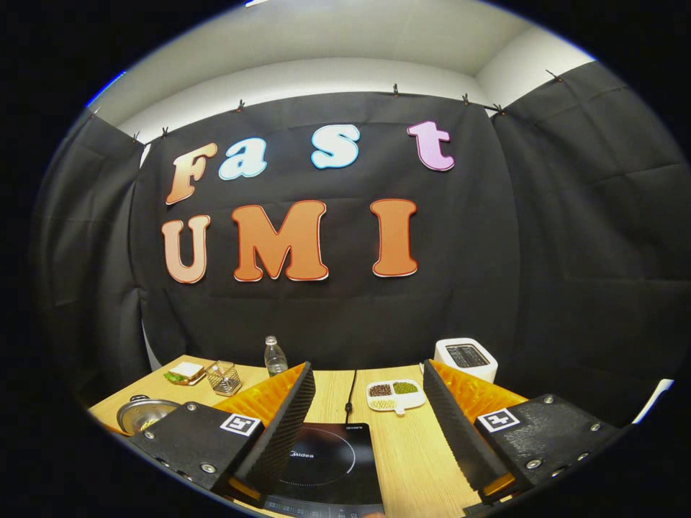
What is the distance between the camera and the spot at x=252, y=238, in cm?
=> Along the camera's viewing axis, the spot at x=252, y=238 is 80.9 centimetres out.
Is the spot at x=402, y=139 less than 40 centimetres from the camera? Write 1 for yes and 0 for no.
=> 0
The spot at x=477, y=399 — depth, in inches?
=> Seen from the camera, the spot at x=477, y=399 lies at a depth of 3.1 inches.
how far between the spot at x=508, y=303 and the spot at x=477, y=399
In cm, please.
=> The estimated distance from the spot at x=477, y=399 to the spot at x=508, y=303 is 91.2 centimetres.
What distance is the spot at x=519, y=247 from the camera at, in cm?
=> The depth of the spot at x=519, y=247 is 76.3 centimetres.
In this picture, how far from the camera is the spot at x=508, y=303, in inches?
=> The spot at x=508, y=303 has a depth from the camera of 29.7 inches.
